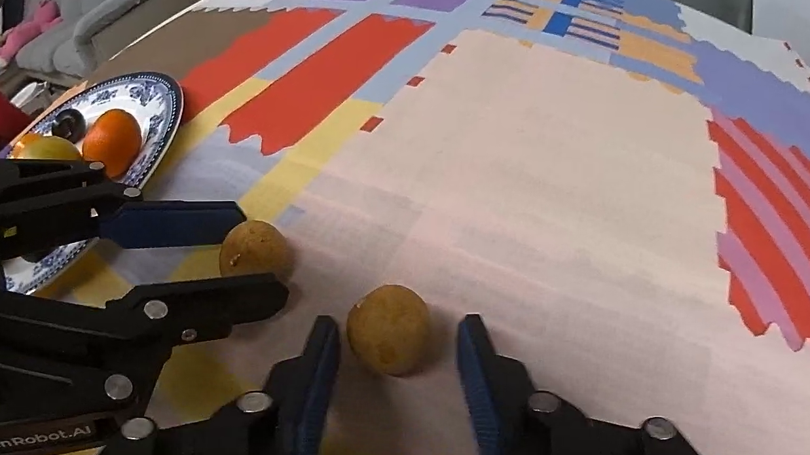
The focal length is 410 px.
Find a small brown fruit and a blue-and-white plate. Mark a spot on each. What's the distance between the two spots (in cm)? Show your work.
Small brown fruit: pixel (389, 323), depth ≈ 10.7 cm
Blue-and-white plate: pixel (149, 96), depth ≈ 24.0 cm
Offset across the image ≈ 21.0 cm
Depth offset = 24.0 − 10.7 = 13.3 cm
Straight-line distance = √(offset across the image² + depth offset²) = √(21.0² + 13.3²) = 24.9 cm
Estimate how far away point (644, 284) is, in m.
0.136
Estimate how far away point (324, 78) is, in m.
0.246
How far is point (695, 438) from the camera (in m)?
0.094
